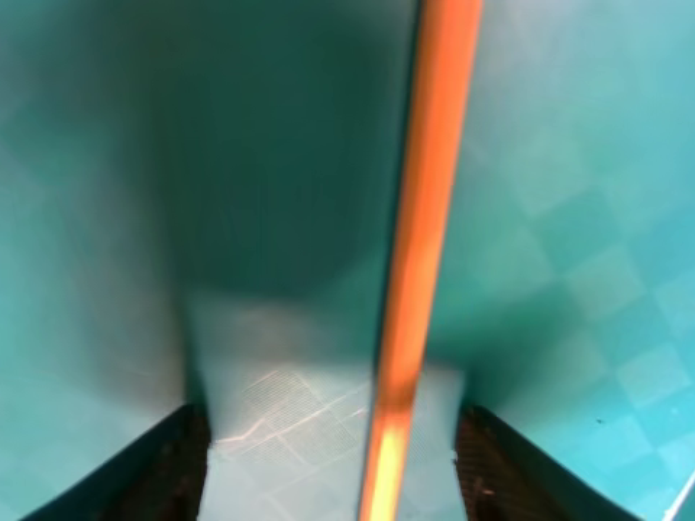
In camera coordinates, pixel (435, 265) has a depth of 8.2 cm.
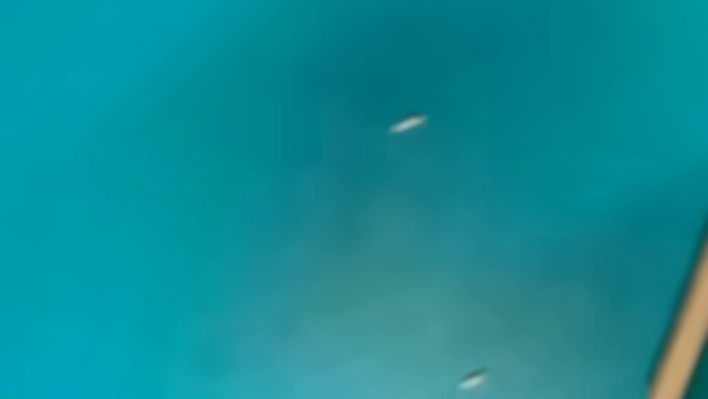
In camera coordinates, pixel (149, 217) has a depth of 22.2 cm.
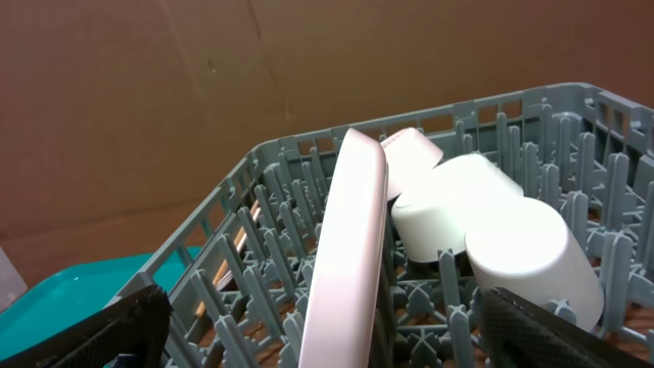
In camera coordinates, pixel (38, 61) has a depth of 59.4 cm.
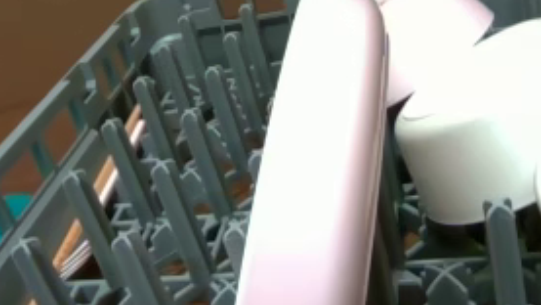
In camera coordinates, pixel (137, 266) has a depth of 30.3 cm.
